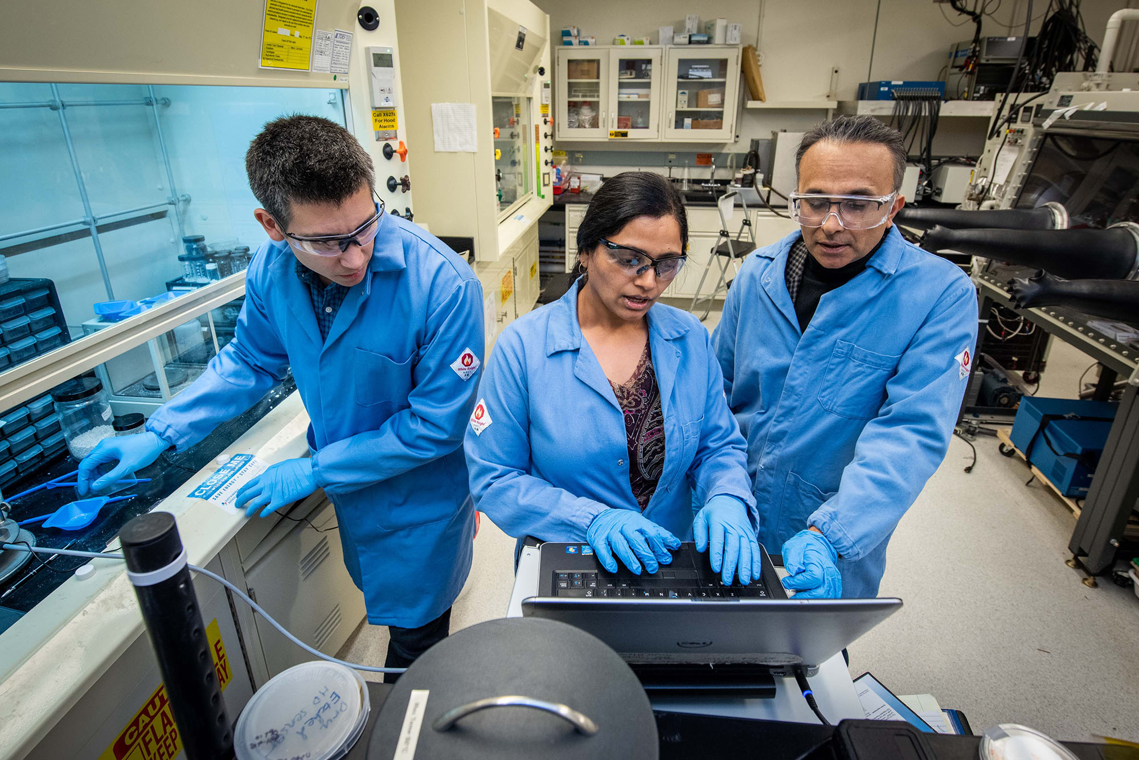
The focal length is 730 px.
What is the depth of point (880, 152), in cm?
110.0
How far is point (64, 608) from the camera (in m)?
0.99
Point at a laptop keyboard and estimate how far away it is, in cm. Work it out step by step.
Location: (651, 585)
Opposite edges: (553, 583), (765, 590)
Span in the image = √((765 − 553)² + (590 − 583)²) = 212 px
True span ≈ 24.0 cm
Depth = focal length × true span / span in the image = 730 × 24.0 / 212 = 82.6 cm
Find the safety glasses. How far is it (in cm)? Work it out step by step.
Location: (844, 212)
Opposite edges: (791, 208), (888, 210)
Span in the image = √((888 − 791)² + (210 − 208)²) = 97 px
True span ≈ 14.8 cm
Depth = focal length × true span / span in the image = 730 × 14.8 / 97 = 111.4 cm
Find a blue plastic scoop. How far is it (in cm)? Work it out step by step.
Location: (75, 513)
Opposite edges: (19, 524), (133, 496)
Span in the image = √((133 − 19)² + (524 − 496)²) = 117 px
True span ≈ 18.3 cm
Depth = focal length × true span / span in the image = 730 × 18.3 / 117 = 114.2 cm
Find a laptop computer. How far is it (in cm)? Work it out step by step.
Location: (696, 613)
Opposite edges: (525, 600), (887, 617)
Span in the image = √((887 − 525)² + (617 − 600)²) = 362 px
True span ≈ 37.0 cm
Depth = focal length × true span / span in the image = 730 × 37.0 / 362 = 74.6 cm
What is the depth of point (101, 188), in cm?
142.6
